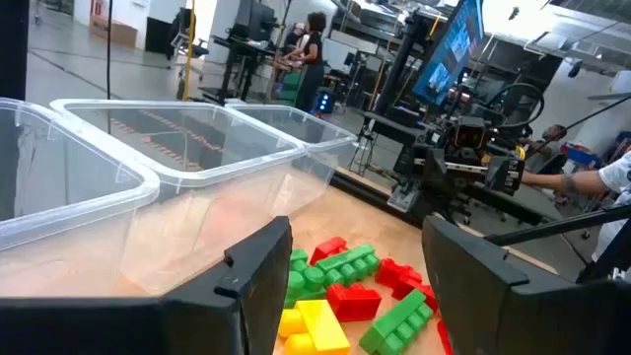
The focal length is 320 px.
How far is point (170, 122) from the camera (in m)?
0.438
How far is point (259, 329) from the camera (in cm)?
7.0
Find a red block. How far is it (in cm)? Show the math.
Pixel: (353, 301)
Endpoints: (353, 284), (353, 320)
Size in the image = 320 − 284 = 36 px
Actual size ≈ 4.4 cm
Distance from the camera = focal length × actual size ÷ size in the image = 320 × 4.4 ÷ 36 = 39.1 cm
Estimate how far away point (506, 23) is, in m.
4.585
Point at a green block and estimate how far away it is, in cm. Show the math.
Pixel: (353, 264)
Endpoints: (343, 252), (354, 281)
Size in the image = √((354 − 343)² + (281 − 252)²) = 31 px
Actual size ≈ 4.1 cm
Distance from the camera = focal length × actual size ÷ size in the image = 320 × 4.1 ÷ 31 = 42.3 cm
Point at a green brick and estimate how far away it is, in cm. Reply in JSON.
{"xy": [306, 284], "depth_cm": 39.4}
